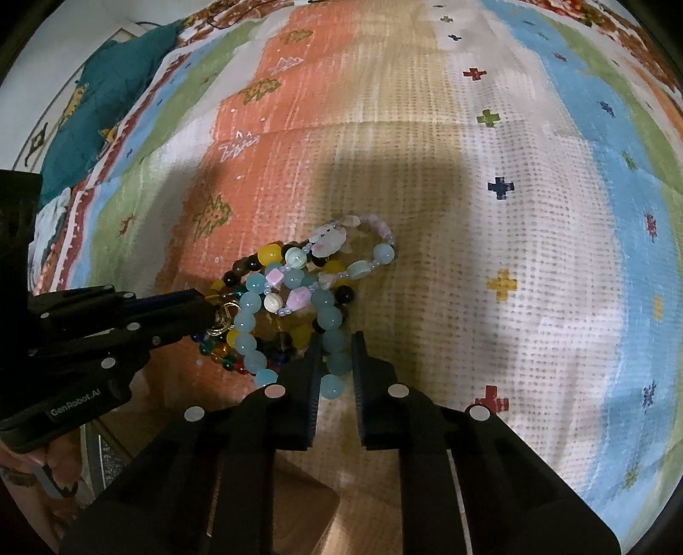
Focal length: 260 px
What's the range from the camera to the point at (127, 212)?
Estimated at 212 millimeters.

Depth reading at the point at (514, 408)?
It's about 93 millimeters away.

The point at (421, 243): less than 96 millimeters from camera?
no

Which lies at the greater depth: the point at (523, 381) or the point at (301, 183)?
Looks like the point at (301, 183).

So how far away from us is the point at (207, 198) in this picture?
It's roughly 177 millimeters from the lens.

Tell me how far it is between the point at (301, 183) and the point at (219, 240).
Around 67 millimeters, point to point.

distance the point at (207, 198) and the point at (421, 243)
Around 158 millimeters.

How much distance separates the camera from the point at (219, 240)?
It's roughly 162 millimeters from the lens.

